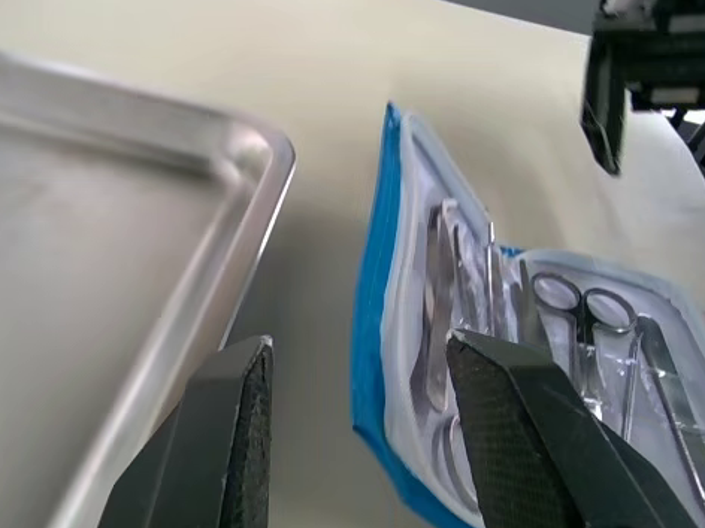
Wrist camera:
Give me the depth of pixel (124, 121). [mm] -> 283 millimeters
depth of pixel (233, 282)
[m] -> 0.194 meters
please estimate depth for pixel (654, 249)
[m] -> 0.317 meters
